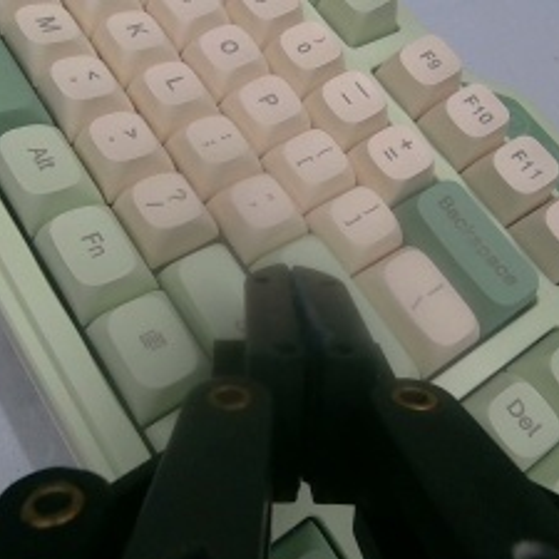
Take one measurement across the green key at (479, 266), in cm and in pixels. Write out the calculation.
Actual span ≈ 3.4 cm
Endpoints: (420, 195), (517, 311)
Span in pixels = √((517 − 420)² + (311 − 195)²) = 151 px
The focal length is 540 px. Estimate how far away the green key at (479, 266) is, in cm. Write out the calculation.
Depth = focal length × actual span / span in pixels = 540 × 3.4 / 151 = 12.2 cm
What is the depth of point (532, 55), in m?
0.225
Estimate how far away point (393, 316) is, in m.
0.118
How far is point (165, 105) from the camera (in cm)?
12.7
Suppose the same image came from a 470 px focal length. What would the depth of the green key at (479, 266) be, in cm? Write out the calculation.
Depth = focal length × actual span / span in pixels = 470 × 3.4 / 151 = 10.6 cm
